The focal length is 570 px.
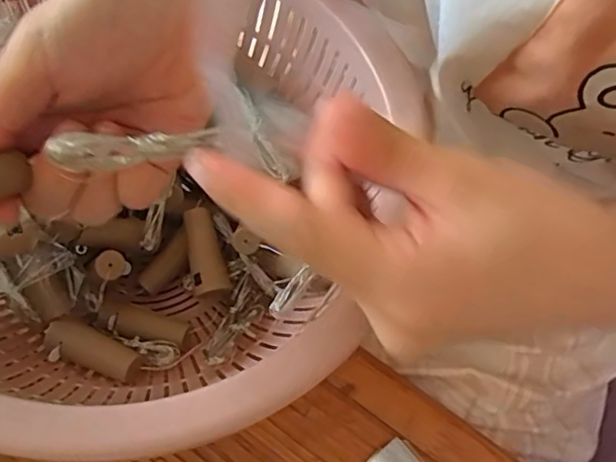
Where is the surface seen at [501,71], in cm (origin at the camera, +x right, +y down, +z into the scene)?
(7.5, -6.3, 23.3)

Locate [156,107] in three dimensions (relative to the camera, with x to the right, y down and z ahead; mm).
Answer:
(-58, -47, 212)

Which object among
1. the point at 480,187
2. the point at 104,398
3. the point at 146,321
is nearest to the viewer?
the point at 480,187

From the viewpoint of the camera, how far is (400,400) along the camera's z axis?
334 millimetres

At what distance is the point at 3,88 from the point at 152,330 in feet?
0.531

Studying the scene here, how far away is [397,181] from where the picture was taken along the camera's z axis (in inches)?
6.96

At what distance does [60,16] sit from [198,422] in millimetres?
150

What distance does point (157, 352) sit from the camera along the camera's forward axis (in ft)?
0.958

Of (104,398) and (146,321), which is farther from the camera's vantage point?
(146,321)

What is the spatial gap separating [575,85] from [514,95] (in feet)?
0.087

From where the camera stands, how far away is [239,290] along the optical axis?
329 millimetres

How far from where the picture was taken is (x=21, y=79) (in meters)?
0.177

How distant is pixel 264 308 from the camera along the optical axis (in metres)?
0.312

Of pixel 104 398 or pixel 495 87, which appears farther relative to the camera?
pixel 104 398

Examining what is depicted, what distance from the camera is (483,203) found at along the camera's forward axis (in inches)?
6.70

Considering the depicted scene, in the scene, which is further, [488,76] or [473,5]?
[488,76]

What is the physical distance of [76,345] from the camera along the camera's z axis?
0.284 meters

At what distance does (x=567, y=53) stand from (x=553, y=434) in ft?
0.831

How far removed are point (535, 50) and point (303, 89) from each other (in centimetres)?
16.5

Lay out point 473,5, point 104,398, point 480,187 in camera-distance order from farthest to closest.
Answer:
point 104,398 → point 473,5 → point 480,187

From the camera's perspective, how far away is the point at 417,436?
1.063 feet

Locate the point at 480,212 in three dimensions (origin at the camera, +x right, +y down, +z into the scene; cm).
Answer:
(4.9, -0.5, 16.9)
